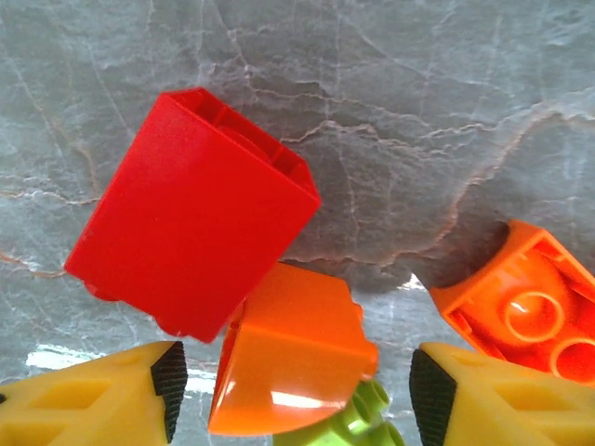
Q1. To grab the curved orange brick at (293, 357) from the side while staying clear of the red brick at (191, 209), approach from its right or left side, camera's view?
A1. right

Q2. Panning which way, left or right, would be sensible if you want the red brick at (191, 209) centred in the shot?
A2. left

